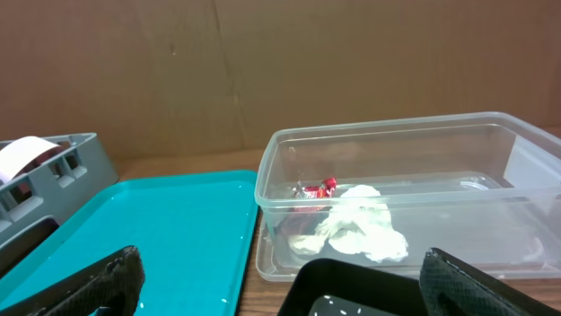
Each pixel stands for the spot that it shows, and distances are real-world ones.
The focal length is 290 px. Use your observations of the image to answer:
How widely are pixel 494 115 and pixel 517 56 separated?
9.21 inches

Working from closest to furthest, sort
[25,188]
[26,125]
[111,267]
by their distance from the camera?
[111,267] < [25,188] < [26,125]

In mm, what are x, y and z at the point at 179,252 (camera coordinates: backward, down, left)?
(-373, 121, 129)

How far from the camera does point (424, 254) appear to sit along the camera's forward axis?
0.32 metres

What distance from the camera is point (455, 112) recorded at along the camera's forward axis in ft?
1.91

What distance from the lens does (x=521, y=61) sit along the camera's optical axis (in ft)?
1.73

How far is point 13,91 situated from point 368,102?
78.1 cm

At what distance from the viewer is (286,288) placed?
0.31 metres

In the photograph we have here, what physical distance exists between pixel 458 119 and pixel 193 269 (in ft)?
1.31

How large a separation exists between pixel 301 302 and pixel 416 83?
474 mm

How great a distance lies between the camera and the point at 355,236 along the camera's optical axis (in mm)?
335

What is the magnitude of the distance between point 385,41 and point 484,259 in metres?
0.40

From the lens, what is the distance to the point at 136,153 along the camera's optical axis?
2.273ft

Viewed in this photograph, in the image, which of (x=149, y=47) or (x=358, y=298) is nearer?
(x=358, y=298)

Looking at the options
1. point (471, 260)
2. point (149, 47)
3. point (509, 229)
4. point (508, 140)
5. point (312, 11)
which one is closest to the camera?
point (471, 260)

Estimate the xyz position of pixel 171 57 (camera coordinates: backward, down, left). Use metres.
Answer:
(-0.578, -0.202, 0.217)

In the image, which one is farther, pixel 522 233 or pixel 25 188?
pixel 25 188

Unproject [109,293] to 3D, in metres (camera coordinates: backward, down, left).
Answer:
(-0.078, 0.036, 0.046)

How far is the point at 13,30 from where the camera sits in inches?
23.00

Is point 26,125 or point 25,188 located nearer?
point 25,188

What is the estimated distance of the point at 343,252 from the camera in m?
0.33

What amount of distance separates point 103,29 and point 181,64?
0.16 meters

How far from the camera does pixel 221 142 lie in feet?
2.16
